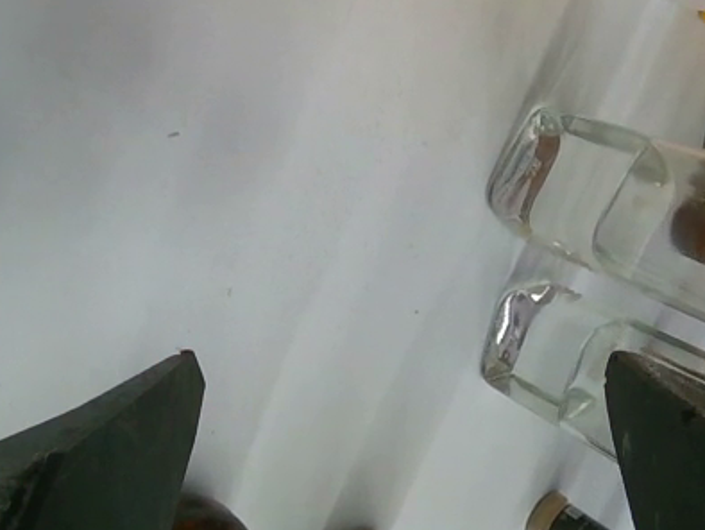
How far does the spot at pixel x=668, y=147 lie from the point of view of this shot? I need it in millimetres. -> ~266mm
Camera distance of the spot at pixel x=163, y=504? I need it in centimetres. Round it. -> ~13cm
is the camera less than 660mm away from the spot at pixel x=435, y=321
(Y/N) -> Y
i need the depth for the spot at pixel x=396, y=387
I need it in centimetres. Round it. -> ~31cm
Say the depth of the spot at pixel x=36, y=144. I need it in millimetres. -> ~175mm
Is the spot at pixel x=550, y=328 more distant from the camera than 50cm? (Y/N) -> N
